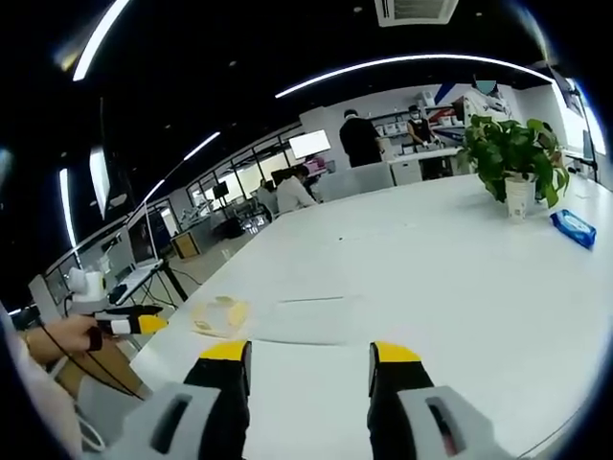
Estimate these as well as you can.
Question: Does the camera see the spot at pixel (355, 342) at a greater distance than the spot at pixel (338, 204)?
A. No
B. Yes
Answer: A

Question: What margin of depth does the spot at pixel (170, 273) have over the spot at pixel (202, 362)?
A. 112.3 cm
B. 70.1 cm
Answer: B

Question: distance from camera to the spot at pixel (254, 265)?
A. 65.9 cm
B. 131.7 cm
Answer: A

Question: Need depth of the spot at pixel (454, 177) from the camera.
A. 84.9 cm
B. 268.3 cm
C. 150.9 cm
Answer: A

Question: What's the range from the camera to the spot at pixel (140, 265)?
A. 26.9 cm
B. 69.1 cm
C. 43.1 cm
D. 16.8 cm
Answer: B

